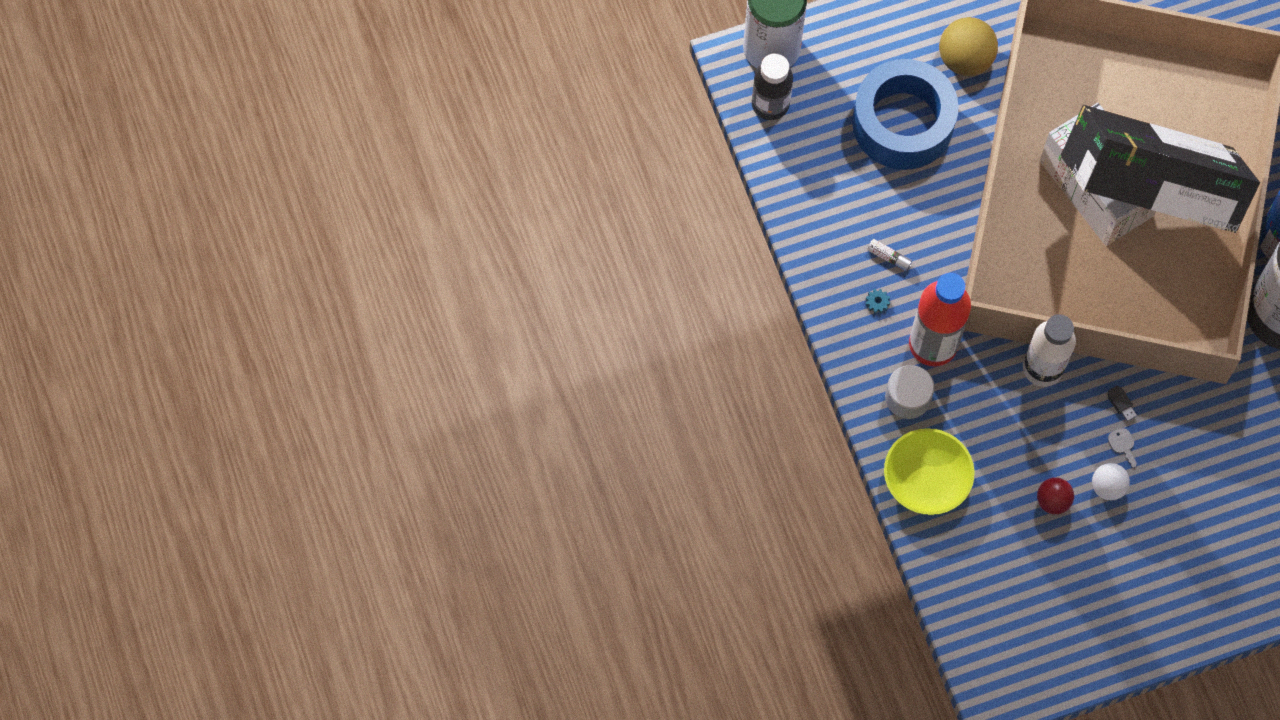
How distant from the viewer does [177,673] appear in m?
3.757

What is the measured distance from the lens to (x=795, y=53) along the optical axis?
10.521 ft

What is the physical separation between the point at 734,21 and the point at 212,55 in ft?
2.478

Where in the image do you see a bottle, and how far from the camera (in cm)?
(940, 320), 299.2 cm

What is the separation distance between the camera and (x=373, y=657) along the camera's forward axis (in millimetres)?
3767

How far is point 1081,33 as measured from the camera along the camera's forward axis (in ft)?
10.662

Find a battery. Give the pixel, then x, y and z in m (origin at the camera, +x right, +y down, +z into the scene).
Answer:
(889, 255), at (0.277, -0.116, 3.140)

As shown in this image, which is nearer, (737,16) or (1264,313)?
(1264,313)

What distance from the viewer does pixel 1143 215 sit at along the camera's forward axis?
314.0cm

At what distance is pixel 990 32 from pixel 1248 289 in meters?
0.413

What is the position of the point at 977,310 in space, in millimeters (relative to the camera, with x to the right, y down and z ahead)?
(366, -54, 3064)

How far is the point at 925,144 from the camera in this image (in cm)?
315.0

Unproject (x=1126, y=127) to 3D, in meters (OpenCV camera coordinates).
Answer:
(0.521, -0.249, 3.030)

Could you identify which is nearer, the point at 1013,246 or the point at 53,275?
the point at 1013,246

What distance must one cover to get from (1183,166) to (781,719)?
1081 millimetres

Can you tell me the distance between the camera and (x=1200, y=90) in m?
3.226

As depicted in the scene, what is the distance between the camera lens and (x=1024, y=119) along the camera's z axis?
126.43 inches

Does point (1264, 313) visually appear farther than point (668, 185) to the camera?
No

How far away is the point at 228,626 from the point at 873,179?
3.778 feet
